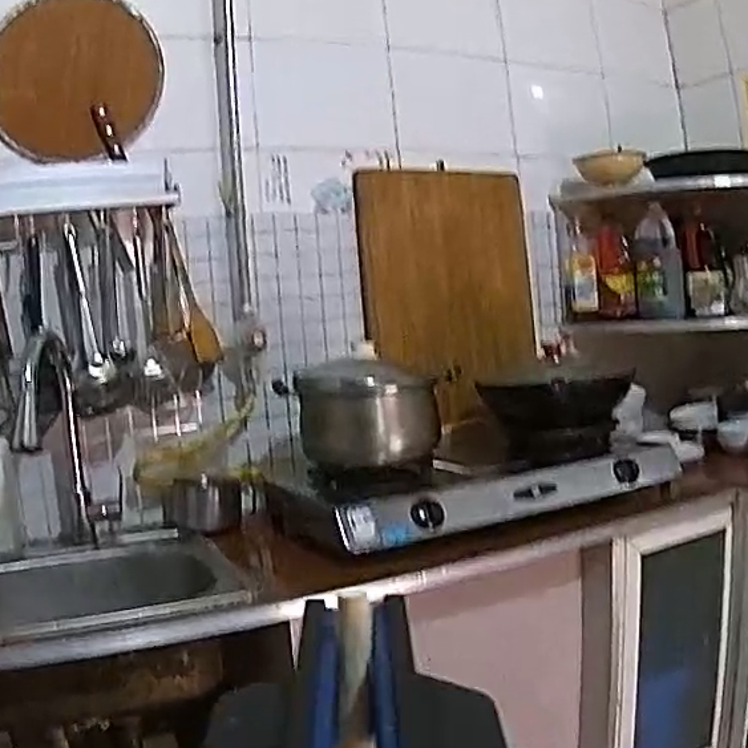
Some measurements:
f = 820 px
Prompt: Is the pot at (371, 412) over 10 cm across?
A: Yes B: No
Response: A

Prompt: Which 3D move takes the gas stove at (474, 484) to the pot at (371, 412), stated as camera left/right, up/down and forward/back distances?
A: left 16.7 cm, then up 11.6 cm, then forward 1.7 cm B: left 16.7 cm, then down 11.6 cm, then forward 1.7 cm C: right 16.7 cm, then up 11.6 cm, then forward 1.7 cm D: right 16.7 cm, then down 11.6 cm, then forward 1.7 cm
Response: A

